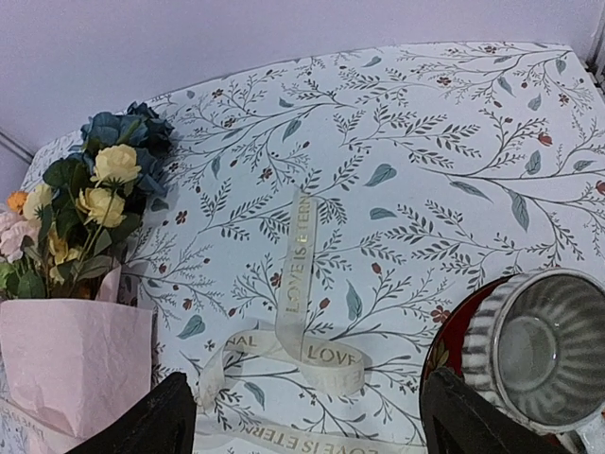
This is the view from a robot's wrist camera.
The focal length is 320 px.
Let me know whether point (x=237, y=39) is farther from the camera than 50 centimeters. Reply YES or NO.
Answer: NO.
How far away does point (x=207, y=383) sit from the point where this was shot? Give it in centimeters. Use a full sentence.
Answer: Looking through the camera, point (x=207, y=383) is about 23.5 centimeters away.
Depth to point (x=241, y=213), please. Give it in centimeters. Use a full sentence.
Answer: The z-distance from the camera to point (x=241, y=213) is 31.7 centimeters.
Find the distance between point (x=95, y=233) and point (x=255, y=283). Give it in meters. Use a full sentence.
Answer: Taking depth into account, point (x=95, y=233) and point (x=255, y=283) are 0.198 meters apart.
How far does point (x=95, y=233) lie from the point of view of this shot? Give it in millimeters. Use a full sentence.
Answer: The range from the camera to point (x=95, y=233) is 308 millimeters.
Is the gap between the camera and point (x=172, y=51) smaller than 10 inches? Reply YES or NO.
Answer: NO.
